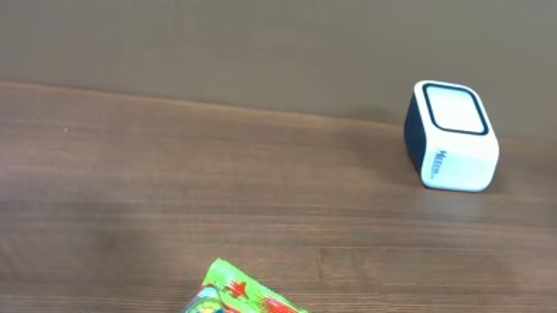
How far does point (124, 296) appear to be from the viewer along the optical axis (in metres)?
0.329

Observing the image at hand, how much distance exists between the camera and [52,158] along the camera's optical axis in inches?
18.58

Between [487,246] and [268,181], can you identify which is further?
[268,181]

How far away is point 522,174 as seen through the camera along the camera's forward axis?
0.566 metres

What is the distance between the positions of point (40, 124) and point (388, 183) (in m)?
0.381

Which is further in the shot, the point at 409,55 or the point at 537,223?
the point at 409,55

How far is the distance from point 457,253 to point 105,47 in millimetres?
477

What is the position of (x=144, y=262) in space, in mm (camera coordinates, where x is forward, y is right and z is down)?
(360, -100, 81)

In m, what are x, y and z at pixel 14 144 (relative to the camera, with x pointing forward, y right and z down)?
(0.487, -0.256, -0.011)

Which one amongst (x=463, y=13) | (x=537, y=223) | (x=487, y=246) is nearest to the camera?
(x=487, y=246)

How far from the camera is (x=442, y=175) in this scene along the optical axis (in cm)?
49.4

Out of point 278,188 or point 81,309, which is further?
point 278,188

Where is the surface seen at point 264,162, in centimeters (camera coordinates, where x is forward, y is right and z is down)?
(51.0, -1.4, 0.7)

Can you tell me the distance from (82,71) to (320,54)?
299 millimetres

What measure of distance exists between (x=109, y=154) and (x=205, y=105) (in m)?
0.167

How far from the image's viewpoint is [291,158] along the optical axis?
20.72 inches

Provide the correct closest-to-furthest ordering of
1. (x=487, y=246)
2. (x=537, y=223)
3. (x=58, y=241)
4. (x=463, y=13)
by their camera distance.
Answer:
(x=58, y=241) < (x=487, y=246) < (x=537, y=223) < (x=463, y=13)

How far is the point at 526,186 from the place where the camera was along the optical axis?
1.761 ft

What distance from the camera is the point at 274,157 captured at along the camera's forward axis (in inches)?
20.68

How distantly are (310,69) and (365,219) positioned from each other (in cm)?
25.2

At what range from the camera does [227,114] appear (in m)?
0.607

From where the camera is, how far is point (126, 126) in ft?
1.796

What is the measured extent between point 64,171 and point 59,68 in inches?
8.28
